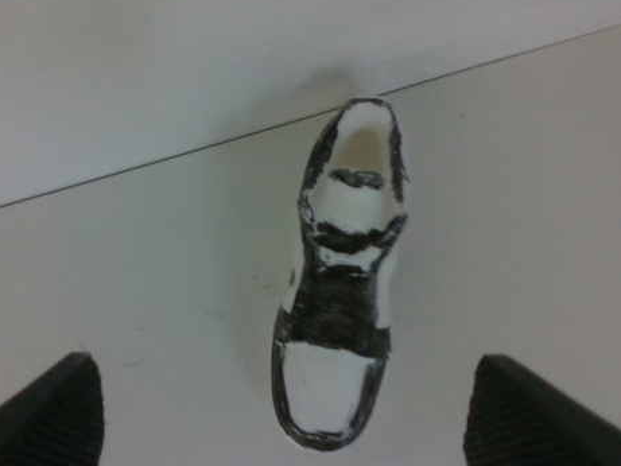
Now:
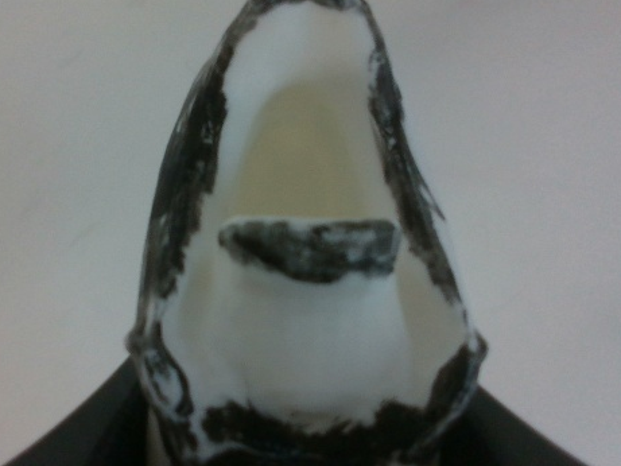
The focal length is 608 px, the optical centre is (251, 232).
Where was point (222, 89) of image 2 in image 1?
moved
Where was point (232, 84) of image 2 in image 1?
moved
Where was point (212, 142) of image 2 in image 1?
moved
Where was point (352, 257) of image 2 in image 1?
moved
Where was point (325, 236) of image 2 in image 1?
moved
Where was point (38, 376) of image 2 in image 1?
out of view
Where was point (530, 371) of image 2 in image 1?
out of view
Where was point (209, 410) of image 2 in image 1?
moved
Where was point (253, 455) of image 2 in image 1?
moved
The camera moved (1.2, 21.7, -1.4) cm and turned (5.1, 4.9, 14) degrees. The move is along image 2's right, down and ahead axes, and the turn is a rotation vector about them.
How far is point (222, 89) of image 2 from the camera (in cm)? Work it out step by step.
Match in image 1: it moved, so can't triangulate
Depth ≈ 12.1 cm
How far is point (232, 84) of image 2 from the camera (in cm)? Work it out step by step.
Match in image 1: it moved, so can't triangulate
Depth ≈ 12.1 cm
